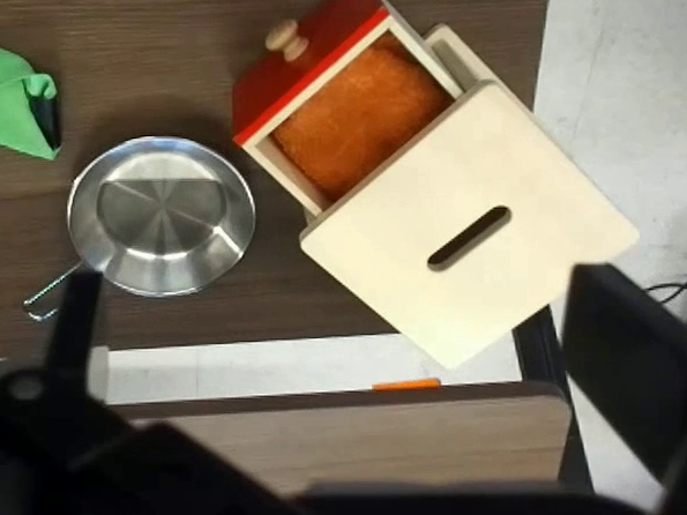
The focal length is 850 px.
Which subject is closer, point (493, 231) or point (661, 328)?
point (661, 328)

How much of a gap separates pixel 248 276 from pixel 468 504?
569 mm

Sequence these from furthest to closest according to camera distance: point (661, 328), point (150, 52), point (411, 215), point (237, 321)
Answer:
point (237, 321), point (150, 52), point (411, 215), point (661, 328)

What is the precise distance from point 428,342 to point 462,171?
0.12 meters

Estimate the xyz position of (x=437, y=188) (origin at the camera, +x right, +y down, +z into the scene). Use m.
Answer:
(0.052, -0.040, 0.498)

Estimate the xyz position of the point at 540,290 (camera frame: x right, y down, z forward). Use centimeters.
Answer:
(11.7, 1.9, 54.4)

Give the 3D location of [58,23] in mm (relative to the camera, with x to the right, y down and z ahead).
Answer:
(-186, -154, 529)

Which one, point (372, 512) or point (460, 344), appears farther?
point (460, 344)

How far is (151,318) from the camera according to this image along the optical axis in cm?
67.0

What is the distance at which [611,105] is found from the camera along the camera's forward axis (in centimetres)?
138.3

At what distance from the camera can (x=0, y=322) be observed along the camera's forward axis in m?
0.66

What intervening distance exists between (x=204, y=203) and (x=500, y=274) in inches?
8.17

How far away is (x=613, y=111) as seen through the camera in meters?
1.39

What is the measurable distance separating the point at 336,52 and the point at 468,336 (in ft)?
0.67

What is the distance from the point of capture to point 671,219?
1.53m

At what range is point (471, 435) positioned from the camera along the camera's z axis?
611 mm

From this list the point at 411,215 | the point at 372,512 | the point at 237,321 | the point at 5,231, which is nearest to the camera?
the point at 372,512

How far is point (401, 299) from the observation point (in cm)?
53.4

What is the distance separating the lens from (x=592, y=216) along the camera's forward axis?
1.710 ft

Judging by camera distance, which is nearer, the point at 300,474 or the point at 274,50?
the point at 274,50

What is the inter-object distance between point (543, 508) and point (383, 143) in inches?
16.72

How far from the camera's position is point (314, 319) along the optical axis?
0.69 meters

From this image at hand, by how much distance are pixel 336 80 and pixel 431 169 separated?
7.4cm
